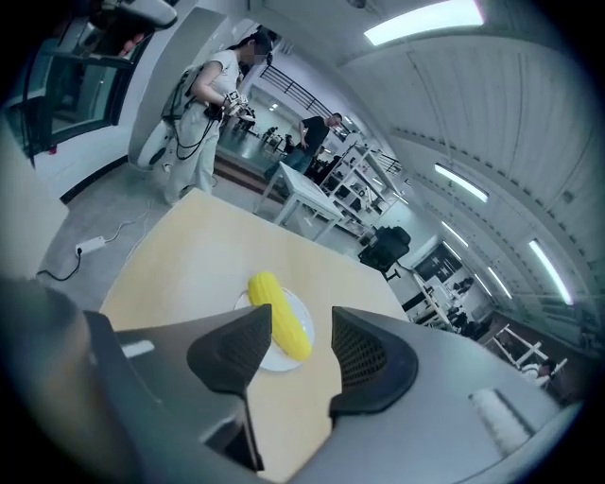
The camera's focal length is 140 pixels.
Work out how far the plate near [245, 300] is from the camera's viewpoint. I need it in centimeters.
It's 22.3 cm away.
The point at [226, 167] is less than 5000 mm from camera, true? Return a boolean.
True
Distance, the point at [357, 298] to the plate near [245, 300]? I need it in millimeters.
Looks like 382 mm.
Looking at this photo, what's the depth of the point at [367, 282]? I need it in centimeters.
Somewhere near 58.9 cm.
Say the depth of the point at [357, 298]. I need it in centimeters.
Approximately 45.0 cm.
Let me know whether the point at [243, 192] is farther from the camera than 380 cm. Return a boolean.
False
